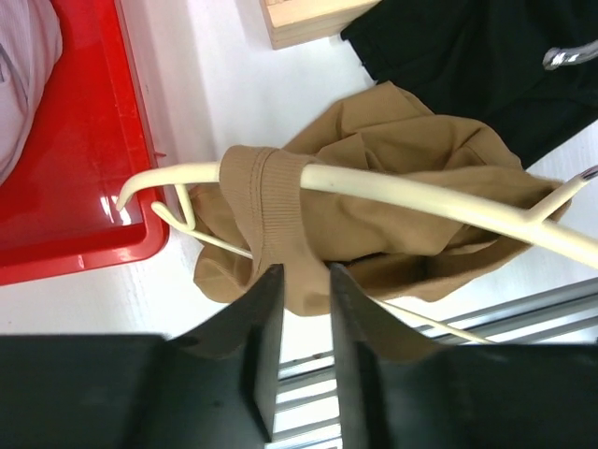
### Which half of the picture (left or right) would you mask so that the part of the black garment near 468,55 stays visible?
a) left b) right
a

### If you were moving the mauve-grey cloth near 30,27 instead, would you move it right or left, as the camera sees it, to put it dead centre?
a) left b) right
b

